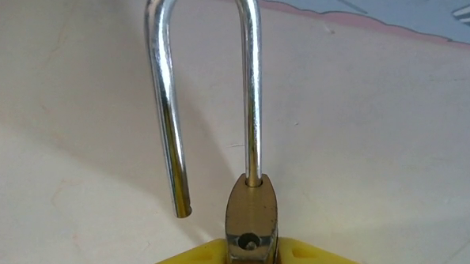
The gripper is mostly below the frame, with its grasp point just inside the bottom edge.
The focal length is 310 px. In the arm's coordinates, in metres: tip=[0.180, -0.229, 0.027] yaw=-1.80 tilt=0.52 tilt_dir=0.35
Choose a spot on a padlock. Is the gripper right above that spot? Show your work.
Padlock: pixel (251, 214)
Spot straight below the gripper: (253, 252)
Gap right in the image ~ 0.003 m
Gap up in the image ~ 0.015 m
Image right, in the arm's axes = (cos(yaw), sin(yaw)) = (cos(-1.80), sin(-1.80)) = (-0.227, -0.974)
Image up, in the arm's axes = (-sin(yaw), cos(yaw)) = (0.974, -0.227)
Move = gap right * image right + gap up * image up = 0.003 * (-0.227, -0.974) + 0.015 * (0.974, -0.227) = (0.014, -0.006) m
Target = tip + move = (0.180, -0.229) + (0.014, -0.006) = (0.194, -0.235) m
Distance to move = sqrt(0.014**2 + (-0.006)**2) = 0.015 m
Lined up (within 0.02 m)? 0.015 < 0.02, so yes
